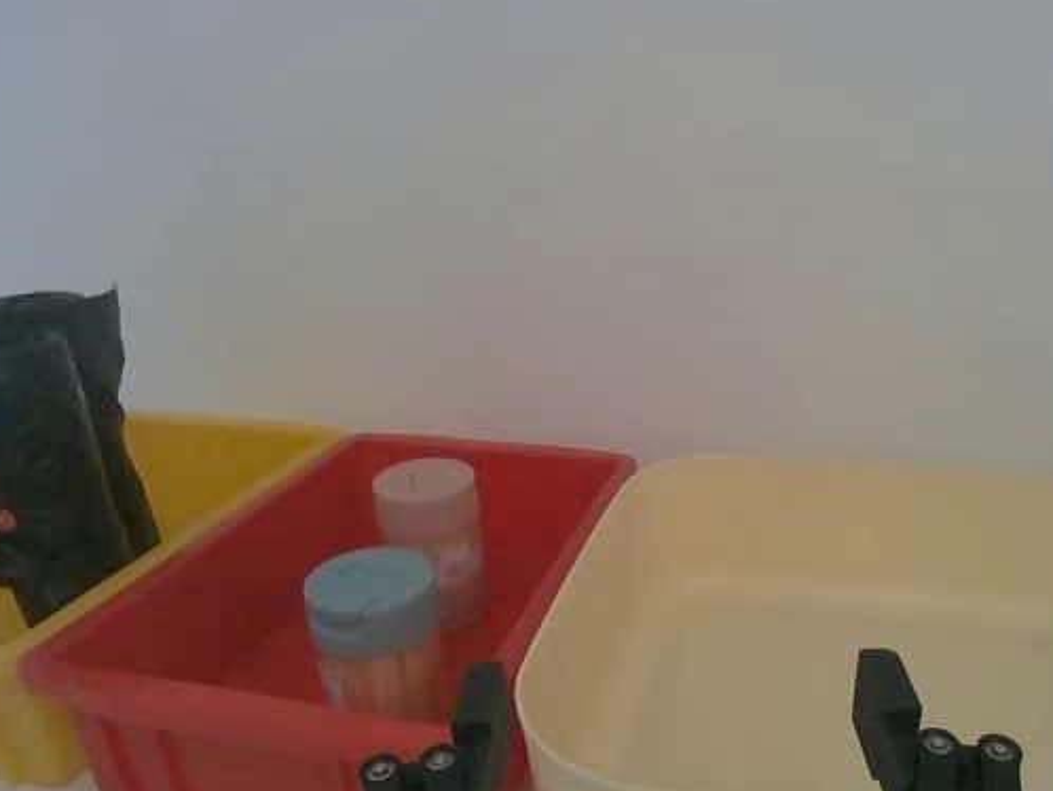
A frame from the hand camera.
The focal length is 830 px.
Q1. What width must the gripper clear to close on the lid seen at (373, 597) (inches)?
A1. Around 1.8 in across.

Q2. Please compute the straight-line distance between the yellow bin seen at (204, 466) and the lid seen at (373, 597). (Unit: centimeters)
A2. It comes to 29.0 cm.

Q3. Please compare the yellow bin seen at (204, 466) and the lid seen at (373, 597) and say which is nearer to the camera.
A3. That's the lid.

